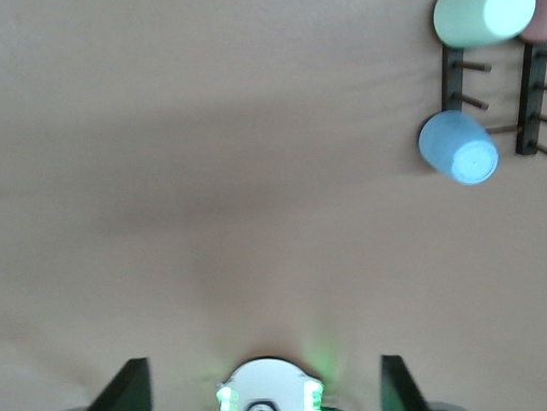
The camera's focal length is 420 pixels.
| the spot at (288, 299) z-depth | 690 mm |
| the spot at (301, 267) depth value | 665 mm |
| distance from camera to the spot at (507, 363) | 719 mm |
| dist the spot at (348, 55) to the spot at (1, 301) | 689 mm |
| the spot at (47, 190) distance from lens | 636 mm |
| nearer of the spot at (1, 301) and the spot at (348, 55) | the spot at (348, 55) |
